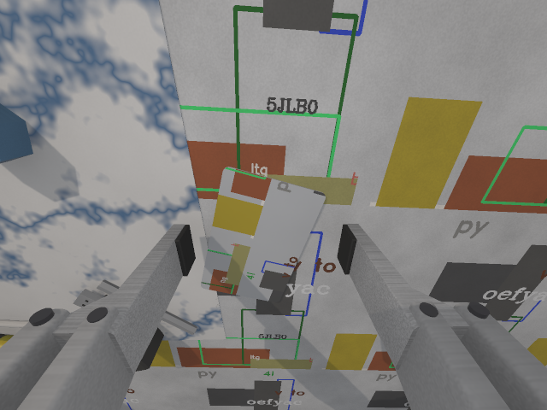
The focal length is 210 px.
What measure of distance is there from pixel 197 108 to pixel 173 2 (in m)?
0.035

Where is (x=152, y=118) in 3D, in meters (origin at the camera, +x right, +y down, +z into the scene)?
(-0.053, -0.038, 0.093)

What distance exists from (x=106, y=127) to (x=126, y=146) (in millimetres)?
11

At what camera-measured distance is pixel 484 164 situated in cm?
10.4

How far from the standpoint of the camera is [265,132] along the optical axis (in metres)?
0.096

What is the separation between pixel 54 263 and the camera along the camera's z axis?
12.9cm

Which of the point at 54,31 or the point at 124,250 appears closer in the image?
the point at 54,31

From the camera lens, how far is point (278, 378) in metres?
0.195

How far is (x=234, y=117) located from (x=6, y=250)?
0.519 feet

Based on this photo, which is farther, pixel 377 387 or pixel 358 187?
pixel 377 387

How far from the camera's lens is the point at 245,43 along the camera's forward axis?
81 mm

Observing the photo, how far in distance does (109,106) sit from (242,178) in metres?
0.064

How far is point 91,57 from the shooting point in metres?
0.082

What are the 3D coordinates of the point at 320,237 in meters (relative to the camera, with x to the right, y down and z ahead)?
(0.028, 0.019, 0.123)

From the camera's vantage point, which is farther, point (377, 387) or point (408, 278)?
point (377, 387)

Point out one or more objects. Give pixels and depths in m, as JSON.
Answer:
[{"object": "card", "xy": [257, 234], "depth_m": 0.120}]

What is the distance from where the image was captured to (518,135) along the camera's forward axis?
0.321ft

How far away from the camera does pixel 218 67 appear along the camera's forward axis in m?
0.084
